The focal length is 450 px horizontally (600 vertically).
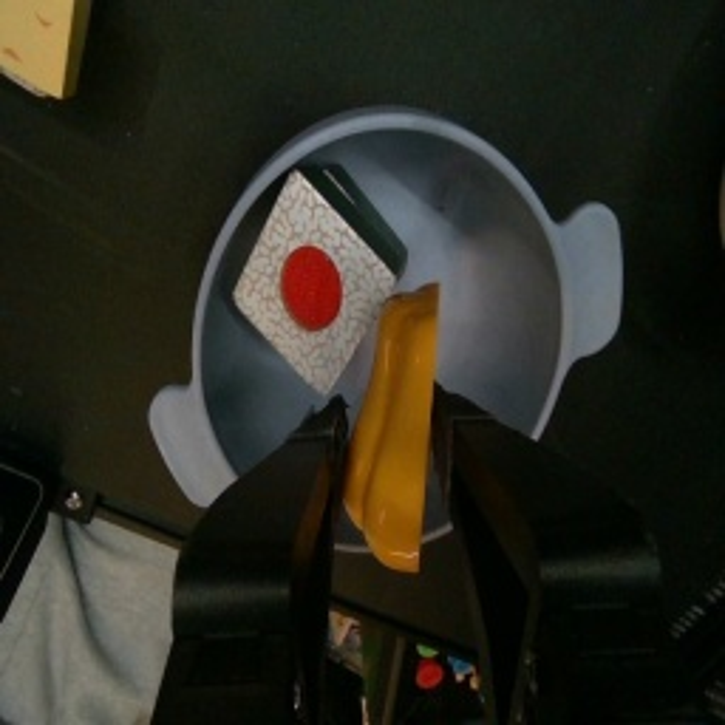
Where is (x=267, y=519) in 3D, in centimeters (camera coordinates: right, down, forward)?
(-1.7, 2.1, 8.0)

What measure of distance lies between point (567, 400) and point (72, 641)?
0.359 metres

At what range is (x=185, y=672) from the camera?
0.067m

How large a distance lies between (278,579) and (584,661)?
48 millimetres

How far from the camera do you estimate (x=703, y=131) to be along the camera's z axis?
0.189 meters

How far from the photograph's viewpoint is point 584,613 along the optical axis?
70mm

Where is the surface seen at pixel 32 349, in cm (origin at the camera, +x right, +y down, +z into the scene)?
(-16.2, -0.5, 21.6)

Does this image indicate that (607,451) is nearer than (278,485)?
No

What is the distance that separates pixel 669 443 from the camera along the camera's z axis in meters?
0.254

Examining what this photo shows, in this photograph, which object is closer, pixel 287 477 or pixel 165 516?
pixel 287 477

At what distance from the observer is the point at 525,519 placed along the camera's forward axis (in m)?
0.078

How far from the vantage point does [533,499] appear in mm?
81

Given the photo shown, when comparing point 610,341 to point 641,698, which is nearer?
point 641,698

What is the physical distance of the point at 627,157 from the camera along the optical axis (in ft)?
0.627

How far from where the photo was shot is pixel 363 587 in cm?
29.9

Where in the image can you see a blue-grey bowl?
(525, 270)

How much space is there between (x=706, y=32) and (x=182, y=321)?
24.0cm

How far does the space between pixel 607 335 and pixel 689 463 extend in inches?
3.88
